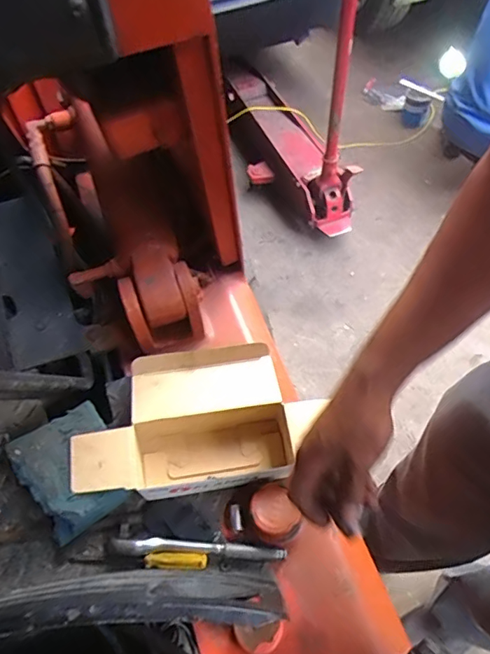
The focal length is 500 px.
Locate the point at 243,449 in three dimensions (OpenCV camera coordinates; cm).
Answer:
(-0.1, 15.1, 61.5)

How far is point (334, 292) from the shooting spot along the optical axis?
1621 millimetres

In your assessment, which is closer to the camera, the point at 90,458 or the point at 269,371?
the point at 90,458

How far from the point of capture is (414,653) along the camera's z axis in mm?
446

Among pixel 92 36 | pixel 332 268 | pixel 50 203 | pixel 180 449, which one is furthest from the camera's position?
pixel 332 268

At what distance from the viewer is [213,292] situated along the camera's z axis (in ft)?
2.335

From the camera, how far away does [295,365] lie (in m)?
1.476

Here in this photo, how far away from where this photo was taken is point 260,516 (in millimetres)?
547

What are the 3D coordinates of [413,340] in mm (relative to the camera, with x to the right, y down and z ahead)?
(143, 12, 424)

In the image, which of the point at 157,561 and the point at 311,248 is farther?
the point at 311,248

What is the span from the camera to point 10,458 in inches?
21.65

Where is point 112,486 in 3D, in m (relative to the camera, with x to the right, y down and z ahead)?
(-0.142, 0.172, 0.535)

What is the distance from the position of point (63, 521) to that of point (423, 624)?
2.728 ft

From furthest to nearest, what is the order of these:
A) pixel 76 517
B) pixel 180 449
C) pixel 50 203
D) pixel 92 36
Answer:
pixel 50 203, pixel 180 449, pixel 76 517, pixel 92 36

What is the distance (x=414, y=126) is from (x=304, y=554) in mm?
1971

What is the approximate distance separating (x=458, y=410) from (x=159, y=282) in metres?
0.395

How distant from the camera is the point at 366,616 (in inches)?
20.69

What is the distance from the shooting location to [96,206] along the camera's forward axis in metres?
0.762

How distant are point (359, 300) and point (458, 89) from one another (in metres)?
0.702

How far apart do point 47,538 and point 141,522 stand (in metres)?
0.114

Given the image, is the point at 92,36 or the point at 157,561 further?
the point at 157,561

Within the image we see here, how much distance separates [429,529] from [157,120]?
66.9 centimetres

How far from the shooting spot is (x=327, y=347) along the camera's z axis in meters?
1.500
